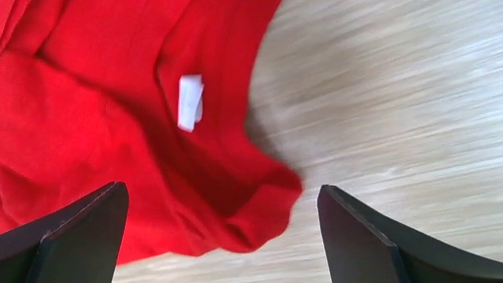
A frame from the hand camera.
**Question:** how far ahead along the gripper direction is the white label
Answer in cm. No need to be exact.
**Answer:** 7 cm

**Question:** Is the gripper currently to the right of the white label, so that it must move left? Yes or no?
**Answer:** yes

